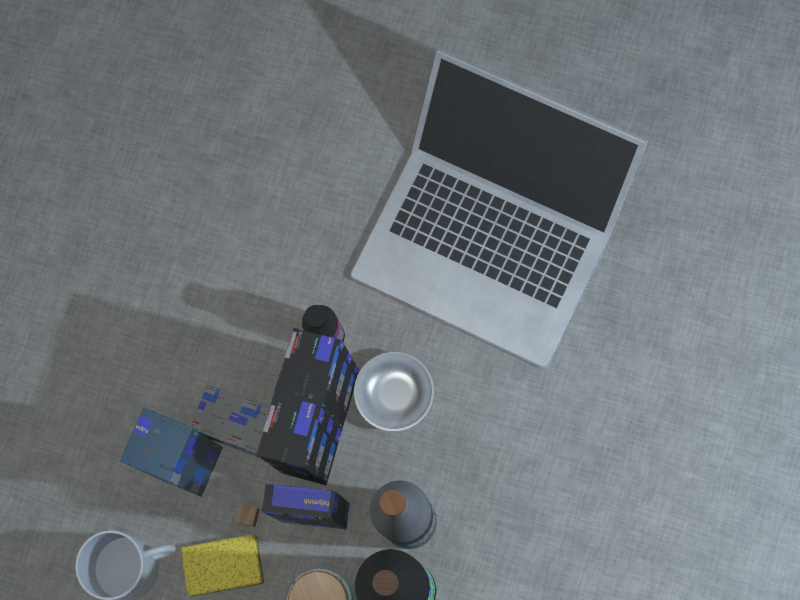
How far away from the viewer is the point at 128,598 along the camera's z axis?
2183mm

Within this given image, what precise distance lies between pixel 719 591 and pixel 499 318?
477mm

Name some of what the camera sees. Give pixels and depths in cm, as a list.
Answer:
- mug (119, 565): 224.1 cm
- bowl (394, 391): 226.3 cm

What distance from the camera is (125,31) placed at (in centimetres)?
241.2

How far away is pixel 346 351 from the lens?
6.949ft

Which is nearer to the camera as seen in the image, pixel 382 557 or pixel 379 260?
pixel 382 557

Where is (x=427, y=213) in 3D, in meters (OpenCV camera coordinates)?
(0.039, -0.124, 2.304)

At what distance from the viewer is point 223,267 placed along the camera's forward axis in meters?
2.323

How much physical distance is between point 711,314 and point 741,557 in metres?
0.337

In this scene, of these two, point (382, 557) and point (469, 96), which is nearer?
point (382, 557)

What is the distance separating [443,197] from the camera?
2.307 m

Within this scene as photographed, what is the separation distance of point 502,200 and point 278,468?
0.498 m

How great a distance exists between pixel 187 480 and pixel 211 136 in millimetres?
530

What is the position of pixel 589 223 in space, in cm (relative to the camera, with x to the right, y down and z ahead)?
(26.7, -10.8, 227.1)

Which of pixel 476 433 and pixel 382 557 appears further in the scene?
pixel 476 433

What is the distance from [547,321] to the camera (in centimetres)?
225.9

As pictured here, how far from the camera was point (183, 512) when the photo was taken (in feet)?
7.393

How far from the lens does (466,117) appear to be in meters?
2.240
